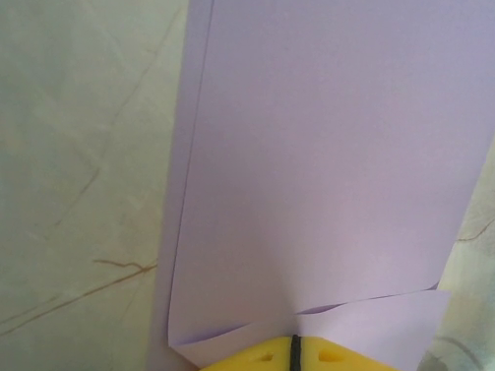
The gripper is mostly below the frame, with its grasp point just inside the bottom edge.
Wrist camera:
<question>how much to nudge the hand left or right for the paper near (341, 96)
Tell me briefly.</question>
<answer>0.9 centimeters to the right or so.</answer>
<question>Which vertical adjustment, up or down in the camera picture, aims the jaws straight at the paper near (341, 96)? Tell me briefly.</question>
<answer>Head up to aim at the paper near (341, 96).</answer>
